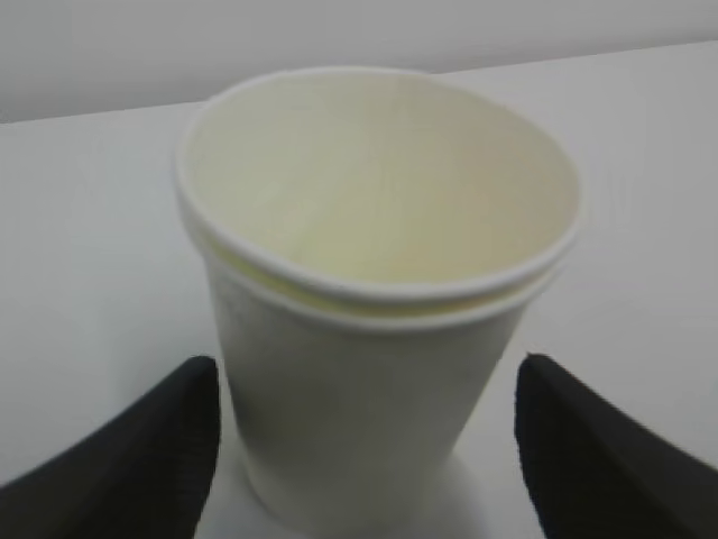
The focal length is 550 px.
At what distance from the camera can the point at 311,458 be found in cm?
10.1

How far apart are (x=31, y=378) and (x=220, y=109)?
0.10m

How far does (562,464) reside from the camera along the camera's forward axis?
94 mm

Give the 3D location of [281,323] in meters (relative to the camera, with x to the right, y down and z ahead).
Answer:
(-0.011, 0.010, 0.076)

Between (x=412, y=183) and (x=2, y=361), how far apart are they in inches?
4.87

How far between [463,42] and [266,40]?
154 millimetres

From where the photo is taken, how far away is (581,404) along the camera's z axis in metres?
0.09

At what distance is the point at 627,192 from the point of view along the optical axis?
27.4 centimetres

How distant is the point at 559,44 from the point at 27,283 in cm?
43.0

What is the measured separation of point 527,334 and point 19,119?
0.27 m

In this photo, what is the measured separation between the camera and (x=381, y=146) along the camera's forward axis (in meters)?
0.12

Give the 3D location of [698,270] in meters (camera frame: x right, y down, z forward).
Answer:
(0.138, 0.008, 0.226)

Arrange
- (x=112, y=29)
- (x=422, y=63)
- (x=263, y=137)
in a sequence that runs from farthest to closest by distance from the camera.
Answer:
(x=422, y=63) > (x=112, y=29) > (x=263, y=137)

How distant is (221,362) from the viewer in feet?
0.53

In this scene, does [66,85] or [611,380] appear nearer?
[611,380]

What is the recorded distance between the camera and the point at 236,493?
13.2cm

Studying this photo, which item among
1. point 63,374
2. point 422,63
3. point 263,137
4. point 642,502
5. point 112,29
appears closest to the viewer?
point 642,502

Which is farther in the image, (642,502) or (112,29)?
(112,29)

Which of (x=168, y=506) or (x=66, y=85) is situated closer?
(x=168, y=506)

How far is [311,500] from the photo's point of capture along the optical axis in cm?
11.3

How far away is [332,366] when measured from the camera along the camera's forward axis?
7.9 centimetres

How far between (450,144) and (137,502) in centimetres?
8.7

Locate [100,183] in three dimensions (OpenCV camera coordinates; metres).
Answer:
(-0.107, -0.028, 0.230)
